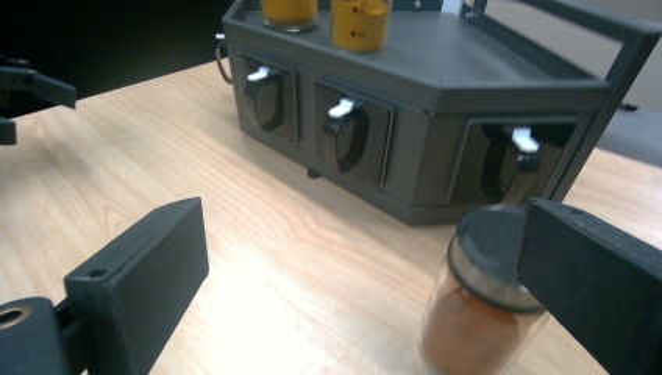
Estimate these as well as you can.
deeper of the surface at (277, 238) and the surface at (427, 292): the surface at (277, 238)
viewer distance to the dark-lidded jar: 15.8 cm
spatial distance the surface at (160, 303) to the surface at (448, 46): 39.8 cm
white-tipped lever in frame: yes
